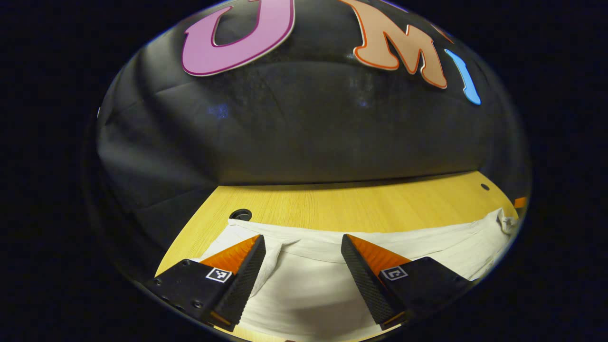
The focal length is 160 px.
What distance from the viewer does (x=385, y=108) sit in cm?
22.1

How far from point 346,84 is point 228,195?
35.3cm

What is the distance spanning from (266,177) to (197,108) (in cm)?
22.9

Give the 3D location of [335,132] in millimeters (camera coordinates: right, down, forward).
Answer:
(57, -85, 261)

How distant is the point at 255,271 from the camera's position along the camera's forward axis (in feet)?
0.316

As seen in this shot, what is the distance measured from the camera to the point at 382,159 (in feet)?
0.957

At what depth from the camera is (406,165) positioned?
29.8cm

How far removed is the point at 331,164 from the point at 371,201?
12.1 centimetres

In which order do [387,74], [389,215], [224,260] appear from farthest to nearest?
[389,215], [387,74], [224,260]

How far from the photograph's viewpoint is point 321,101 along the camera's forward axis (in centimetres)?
22.2

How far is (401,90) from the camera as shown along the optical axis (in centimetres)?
19.4

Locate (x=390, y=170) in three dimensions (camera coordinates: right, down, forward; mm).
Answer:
(199, -9, 309)

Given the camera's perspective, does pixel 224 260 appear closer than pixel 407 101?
Yes

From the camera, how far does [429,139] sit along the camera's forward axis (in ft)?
0.822

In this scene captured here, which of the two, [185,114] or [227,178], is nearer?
[185,114]

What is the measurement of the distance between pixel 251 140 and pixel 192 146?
0.147m

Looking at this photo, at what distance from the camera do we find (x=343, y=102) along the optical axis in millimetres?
221

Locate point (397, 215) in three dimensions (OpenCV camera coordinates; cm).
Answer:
(18.1, 9.1, 24.3)

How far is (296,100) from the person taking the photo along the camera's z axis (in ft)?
0.726

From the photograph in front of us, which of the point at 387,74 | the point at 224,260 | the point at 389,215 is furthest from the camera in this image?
the point at 389,215

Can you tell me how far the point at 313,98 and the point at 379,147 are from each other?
0.557 feet

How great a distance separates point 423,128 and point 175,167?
578 millimetres
